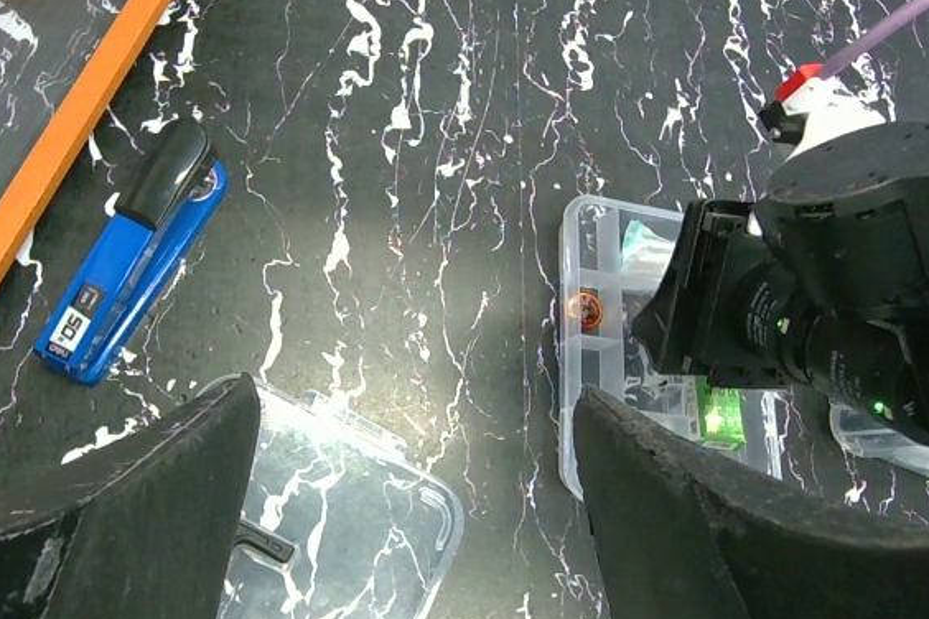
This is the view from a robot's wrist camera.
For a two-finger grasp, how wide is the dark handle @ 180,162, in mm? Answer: about 28 mm
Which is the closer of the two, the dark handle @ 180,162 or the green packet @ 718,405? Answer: the dark handle
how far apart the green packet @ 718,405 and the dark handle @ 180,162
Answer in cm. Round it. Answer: about 36 cm
